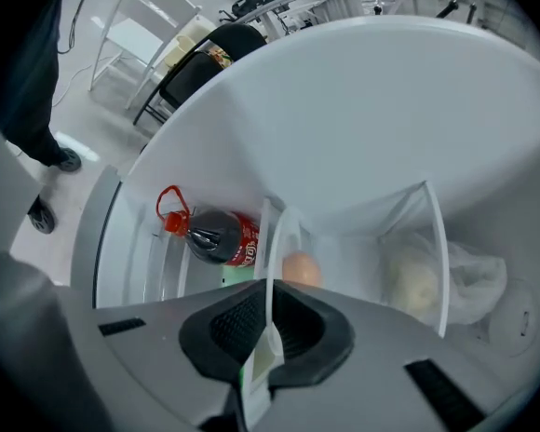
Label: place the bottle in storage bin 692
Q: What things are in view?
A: A bottle of dark drink, an egg, a plastic bag, white dividers, black gripper jaws, chairs and a person's legs.
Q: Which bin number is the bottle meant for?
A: Bin 692
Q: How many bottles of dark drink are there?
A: One bottle
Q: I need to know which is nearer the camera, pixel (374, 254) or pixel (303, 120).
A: Pixel (303, 120)
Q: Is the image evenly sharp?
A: No, it is a little soft and blurry in places, with dark corners.
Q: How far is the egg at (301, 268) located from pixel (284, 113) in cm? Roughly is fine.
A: 13 cm
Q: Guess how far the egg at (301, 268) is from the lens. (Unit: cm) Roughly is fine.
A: 13 cm
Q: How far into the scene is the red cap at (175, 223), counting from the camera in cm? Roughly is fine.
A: 18 cm
